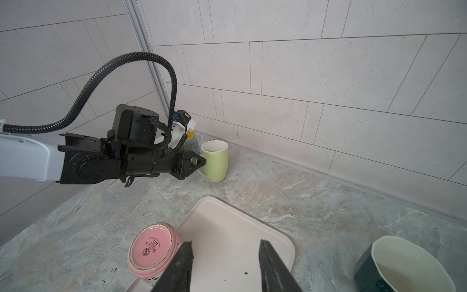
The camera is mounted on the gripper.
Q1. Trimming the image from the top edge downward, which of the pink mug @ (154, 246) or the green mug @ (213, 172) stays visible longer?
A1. the pink mug

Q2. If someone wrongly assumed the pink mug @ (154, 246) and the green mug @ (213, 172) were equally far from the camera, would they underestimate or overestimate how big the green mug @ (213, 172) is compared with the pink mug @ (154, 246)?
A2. underestimate

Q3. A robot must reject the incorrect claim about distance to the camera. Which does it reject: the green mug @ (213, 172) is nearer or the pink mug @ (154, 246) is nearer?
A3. the green mug is nearer

